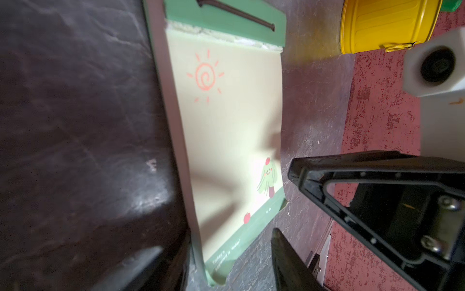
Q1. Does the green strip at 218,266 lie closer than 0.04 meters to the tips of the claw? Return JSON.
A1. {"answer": true}

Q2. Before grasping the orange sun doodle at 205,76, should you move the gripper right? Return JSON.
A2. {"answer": false}

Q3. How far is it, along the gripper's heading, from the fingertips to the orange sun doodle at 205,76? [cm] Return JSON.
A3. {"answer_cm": 1.8}

